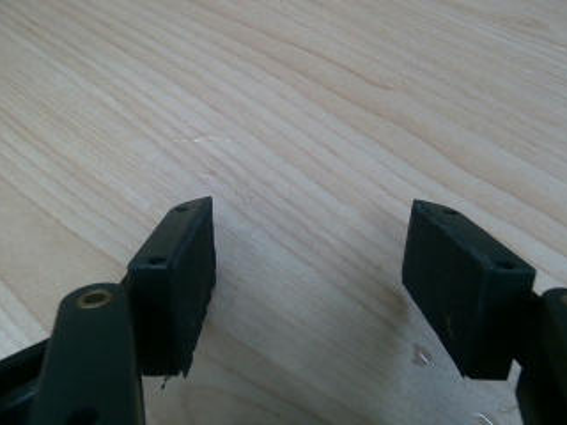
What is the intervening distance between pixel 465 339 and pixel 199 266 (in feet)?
0.18

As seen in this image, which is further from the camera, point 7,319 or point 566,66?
point 566,66

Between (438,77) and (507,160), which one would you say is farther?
(438,77)

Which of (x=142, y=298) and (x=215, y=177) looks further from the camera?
(x=215, y=177)

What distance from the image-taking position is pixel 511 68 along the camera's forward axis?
17.1 cm

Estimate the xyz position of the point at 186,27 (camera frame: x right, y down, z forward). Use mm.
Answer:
(-42, -80, 164)

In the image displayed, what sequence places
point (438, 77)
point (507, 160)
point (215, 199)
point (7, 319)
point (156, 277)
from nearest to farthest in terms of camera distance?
point (156, 277), point (7, 319), point (215, 199), point (507, 160), point (438, 77)

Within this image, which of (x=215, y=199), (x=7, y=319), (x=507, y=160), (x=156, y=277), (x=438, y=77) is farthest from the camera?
(x=438, y=77)

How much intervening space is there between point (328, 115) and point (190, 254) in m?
0.09

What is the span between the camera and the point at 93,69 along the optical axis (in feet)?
0.48

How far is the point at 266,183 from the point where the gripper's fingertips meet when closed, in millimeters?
24

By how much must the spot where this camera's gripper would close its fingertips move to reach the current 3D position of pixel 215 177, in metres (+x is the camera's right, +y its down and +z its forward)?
(-0.028, -0.018, 0.013)

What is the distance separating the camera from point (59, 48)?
5.89 inches

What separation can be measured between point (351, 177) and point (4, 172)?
0.11 meters

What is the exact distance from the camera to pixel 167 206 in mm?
118

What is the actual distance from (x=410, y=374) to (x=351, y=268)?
32mm

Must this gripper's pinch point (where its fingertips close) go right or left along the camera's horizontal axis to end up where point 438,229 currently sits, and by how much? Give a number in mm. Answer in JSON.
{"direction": "right", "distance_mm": 27}

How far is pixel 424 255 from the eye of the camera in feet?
0.28

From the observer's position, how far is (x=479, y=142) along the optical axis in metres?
0.15

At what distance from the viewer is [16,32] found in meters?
0.15

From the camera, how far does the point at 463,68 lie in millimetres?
168

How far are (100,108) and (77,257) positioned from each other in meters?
0.06

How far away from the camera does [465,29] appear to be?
0.601 feet

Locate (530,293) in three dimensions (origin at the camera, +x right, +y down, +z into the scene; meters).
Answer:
(0.043, 0.014, 0.067)

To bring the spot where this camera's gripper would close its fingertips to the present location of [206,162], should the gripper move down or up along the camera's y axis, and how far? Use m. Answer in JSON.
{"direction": "up", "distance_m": 0.023}

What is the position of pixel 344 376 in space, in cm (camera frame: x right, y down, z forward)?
(1.6, 4.2, 9.9)

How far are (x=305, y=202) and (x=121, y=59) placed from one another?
0.311 feet
